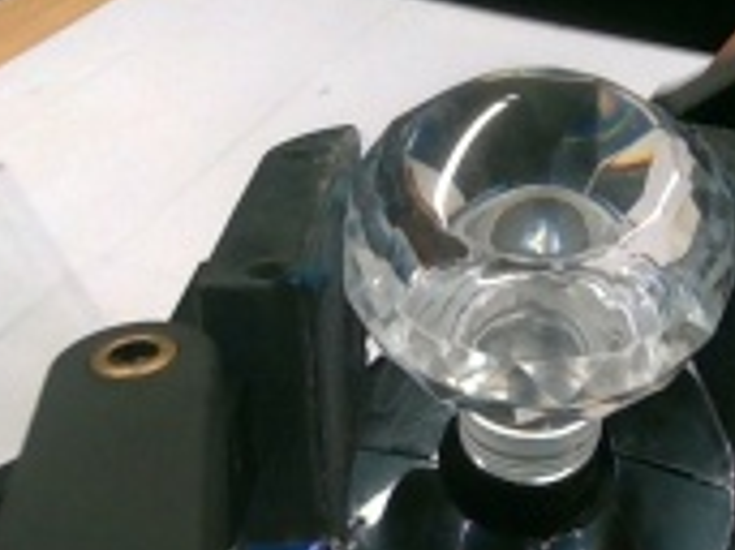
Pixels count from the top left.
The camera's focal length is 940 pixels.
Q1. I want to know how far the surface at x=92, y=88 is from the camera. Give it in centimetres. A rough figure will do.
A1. ~49 centimetres

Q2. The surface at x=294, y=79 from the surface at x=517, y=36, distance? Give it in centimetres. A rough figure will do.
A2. ~13 centimetres

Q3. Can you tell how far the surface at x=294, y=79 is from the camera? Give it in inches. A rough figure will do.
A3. ~19 inches

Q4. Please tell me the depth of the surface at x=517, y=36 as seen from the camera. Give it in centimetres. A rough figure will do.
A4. ~52 centimetres

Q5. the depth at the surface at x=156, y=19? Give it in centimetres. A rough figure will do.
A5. ~55 centimetres

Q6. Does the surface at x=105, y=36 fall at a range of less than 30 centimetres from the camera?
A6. No

